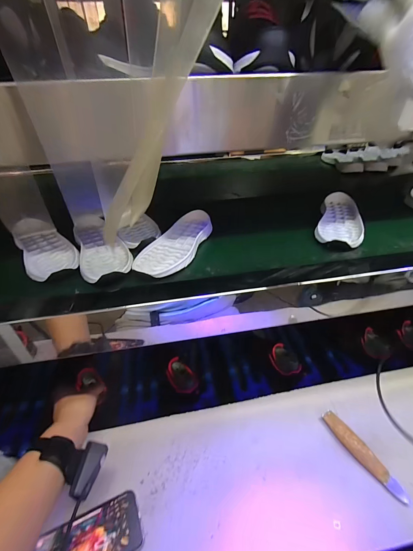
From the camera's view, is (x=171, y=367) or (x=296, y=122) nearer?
(x=296, y=122)

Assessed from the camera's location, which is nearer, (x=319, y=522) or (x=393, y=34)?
(x=393, y=34)

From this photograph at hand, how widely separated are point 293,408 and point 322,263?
31.3 cm

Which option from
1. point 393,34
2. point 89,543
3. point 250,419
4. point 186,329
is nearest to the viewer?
point 393,34

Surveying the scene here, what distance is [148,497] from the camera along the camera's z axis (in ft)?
1.335

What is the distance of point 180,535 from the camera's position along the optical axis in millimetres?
373

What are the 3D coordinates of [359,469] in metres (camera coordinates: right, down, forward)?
(0.267, 0.339, 0.427)

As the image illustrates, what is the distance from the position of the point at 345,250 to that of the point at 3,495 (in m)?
0.586

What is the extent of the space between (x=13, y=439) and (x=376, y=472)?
2.414 feet

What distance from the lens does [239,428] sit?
488 mm

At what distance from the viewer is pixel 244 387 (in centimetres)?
62.2

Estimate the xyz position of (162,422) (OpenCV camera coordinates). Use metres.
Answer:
(-0.090, 0.300, 0.506)

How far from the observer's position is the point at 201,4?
15.32 inches

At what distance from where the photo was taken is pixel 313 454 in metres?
0.450

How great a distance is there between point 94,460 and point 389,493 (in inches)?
18.83

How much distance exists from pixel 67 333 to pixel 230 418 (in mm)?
363

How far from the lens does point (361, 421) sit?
483mm

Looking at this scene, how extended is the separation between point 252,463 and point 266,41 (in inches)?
24.56

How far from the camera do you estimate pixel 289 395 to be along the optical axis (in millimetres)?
548

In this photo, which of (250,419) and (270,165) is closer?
(250,419)

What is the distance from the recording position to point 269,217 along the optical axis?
0.631 metres

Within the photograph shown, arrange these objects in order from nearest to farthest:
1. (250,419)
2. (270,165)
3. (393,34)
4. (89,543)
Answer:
(393,34)
(89,543)
(250,419)
(270,165)

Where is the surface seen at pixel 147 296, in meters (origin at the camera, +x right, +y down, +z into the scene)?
(-0.081, 0.031, 0.354)
